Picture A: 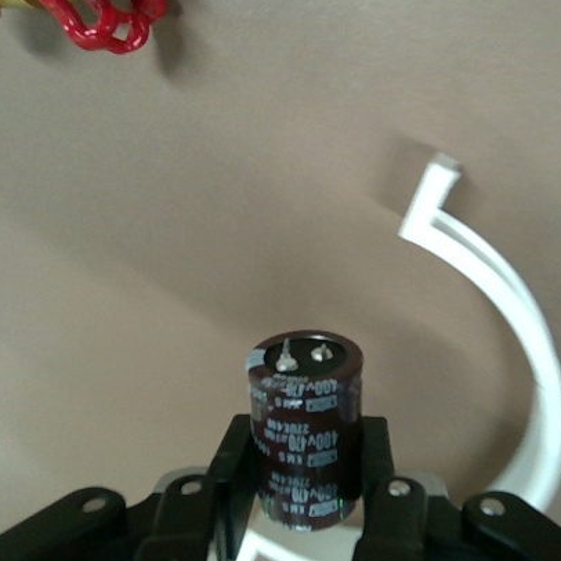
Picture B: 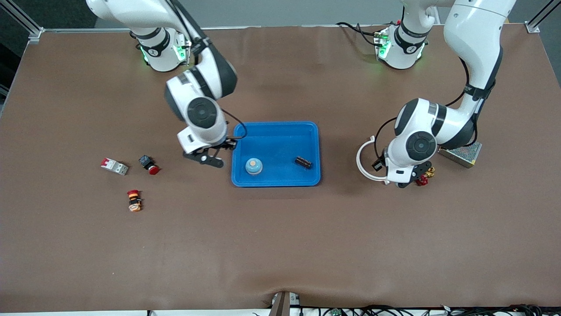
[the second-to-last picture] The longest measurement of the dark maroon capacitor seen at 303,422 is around 5cm.
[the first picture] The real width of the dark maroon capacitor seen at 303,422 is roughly 3cm.
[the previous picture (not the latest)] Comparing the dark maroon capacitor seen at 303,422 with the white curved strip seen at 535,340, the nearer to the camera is the dark maroon capacitor.
